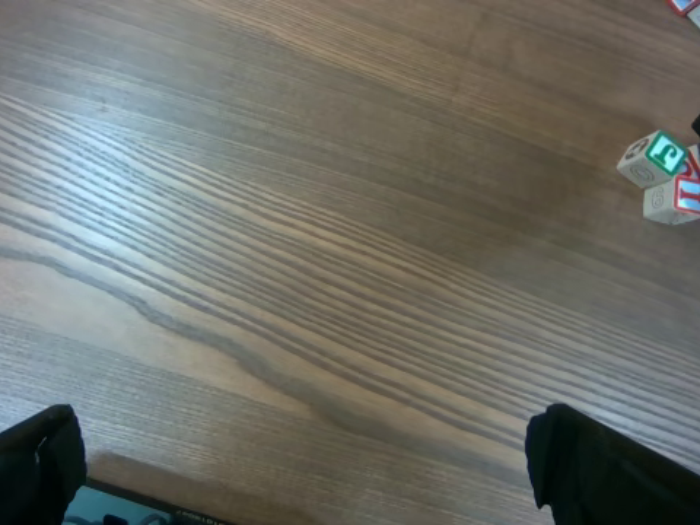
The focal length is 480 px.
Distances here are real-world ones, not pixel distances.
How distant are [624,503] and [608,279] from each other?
0.358 metres

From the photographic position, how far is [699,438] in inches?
15.00

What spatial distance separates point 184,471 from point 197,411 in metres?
0.039

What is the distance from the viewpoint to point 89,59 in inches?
13.64

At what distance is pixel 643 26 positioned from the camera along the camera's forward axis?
44.2 cm

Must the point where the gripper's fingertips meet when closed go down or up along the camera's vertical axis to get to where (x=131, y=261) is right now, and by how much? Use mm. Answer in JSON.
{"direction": "up", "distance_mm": 34}

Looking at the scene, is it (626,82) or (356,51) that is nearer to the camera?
(356,51)

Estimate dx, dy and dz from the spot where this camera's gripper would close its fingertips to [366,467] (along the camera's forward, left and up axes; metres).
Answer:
(0.236, -0.019, -0.109)

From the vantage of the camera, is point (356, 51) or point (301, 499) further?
point (356, 51)

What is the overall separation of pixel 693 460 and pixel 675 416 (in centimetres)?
3.4

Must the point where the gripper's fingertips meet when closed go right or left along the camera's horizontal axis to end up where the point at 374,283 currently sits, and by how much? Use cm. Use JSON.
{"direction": "right", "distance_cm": 2.5}

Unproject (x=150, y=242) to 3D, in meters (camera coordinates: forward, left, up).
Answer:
(0.331, 0.144, 0.014)

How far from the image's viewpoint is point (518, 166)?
1.299ft

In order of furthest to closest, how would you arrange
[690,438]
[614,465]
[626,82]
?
[626,82] → [690,438] → [614,465]

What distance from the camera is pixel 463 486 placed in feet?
1.119

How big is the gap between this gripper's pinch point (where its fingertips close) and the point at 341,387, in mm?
249

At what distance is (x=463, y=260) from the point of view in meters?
0.372

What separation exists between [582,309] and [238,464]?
28.4cm

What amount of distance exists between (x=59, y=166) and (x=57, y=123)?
3.4 cm

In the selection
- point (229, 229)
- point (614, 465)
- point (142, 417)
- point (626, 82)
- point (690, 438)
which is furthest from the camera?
point (626, 82)

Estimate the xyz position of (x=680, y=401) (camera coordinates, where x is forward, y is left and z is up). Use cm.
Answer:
(38.4, -25.5, -10.8)

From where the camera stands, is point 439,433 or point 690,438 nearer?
point 439,433

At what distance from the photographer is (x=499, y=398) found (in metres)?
0.358

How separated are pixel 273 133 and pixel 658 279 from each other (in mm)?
330

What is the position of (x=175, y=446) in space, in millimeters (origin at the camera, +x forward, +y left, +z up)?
(309, 118, -124)

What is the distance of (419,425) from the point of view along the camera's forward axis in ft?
1.127

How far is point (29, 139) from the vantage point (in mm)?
328
